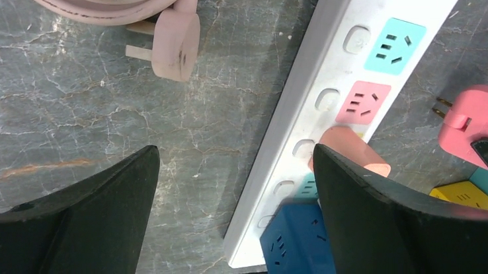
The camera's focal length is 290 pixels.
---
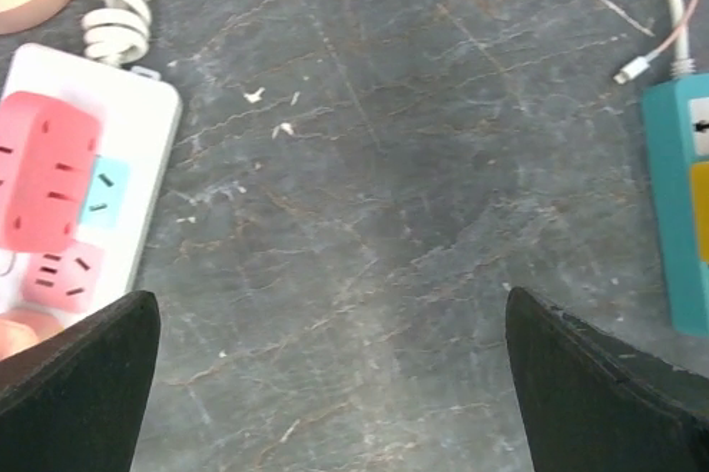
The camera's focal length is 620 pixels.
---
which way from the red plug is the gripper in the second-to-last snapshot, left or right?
left
